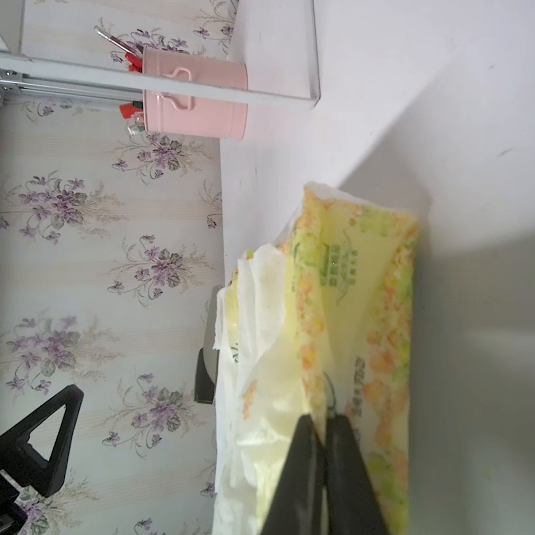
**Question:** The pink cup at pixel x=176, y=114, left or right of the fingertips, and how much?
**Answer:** Left 17.1 cm

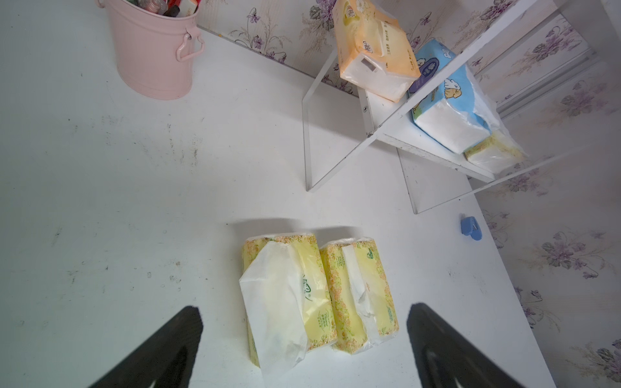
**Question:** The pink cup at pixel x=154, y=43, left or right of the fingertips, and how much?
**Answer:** Left 17.4 cm

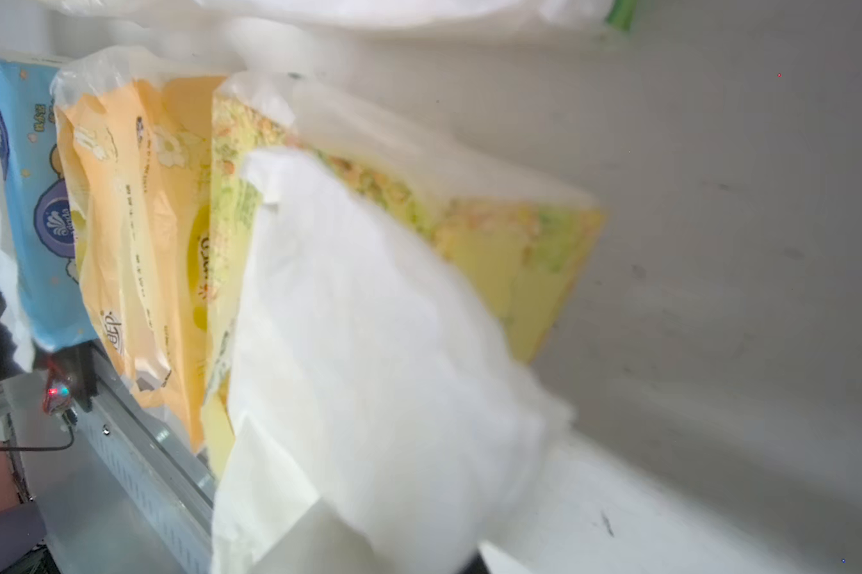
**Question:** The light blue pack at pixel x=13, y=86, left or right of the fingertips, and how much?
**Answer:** Left 15.8 cm

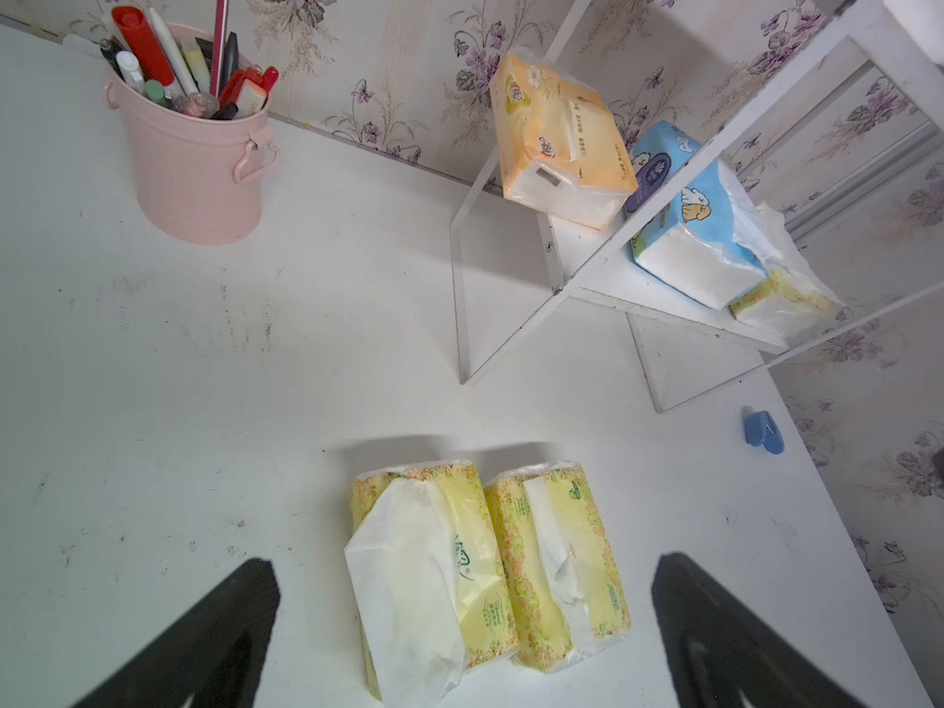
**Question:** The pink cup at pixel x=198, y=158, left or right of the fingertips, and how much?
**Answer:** Left 18.9 cm

